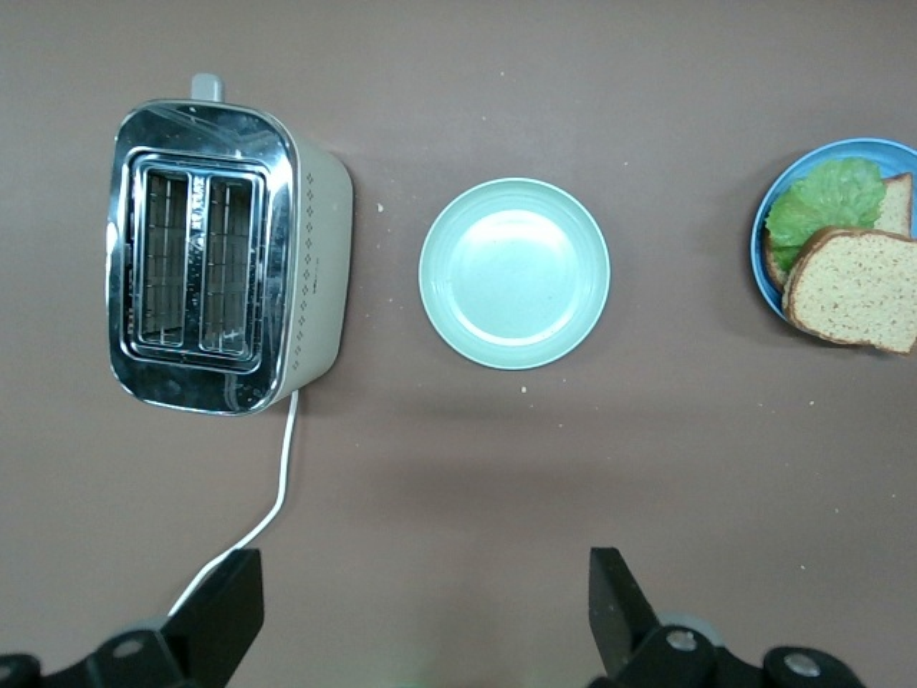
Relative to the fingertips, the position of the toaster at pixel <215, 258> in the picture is higher.
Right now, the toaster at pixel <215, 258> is 376mm from the gripper tips.
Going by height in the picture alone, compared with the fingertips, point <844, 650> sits lower.
